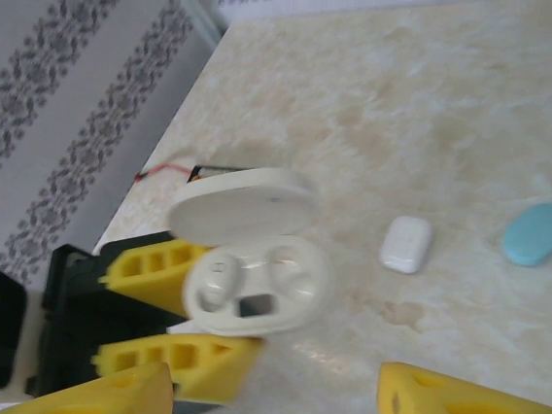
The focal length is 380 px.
- On a crowded shelf, which would be harder to squeeze into a gap, the small white earbud @ (224, 274) or the light blue case @ (545, 227)?
- The light blue case
- With 12 o'clock as straight ahead, which is closer to the direction of the light blue case @ (545, 227) for a viewer at the camera looking where it looks: 3 o'clock or 9 o'clock?
- 3 o'clock
- Which would you need a smaller bag to carry, the light blue case @ (545, 227) or the small white earbud @ (224, 274)?
- The small white earbud
- If a grasp were aimed at the exact centre of this view, on which side of the gripper would the light blue case @ (545, 227) be, right or left?
- Right
